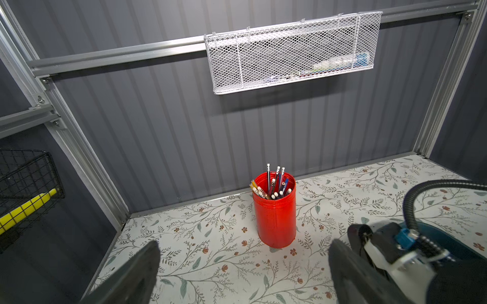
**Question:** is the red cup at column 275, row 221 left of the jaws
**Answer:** no

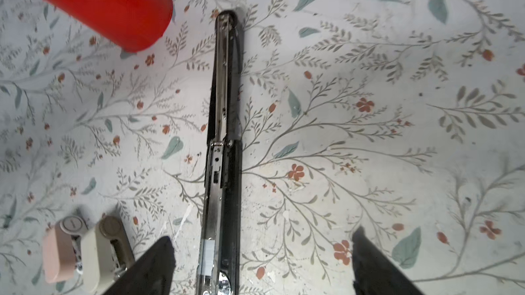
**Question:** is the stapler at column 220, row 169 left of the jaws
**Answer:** yes

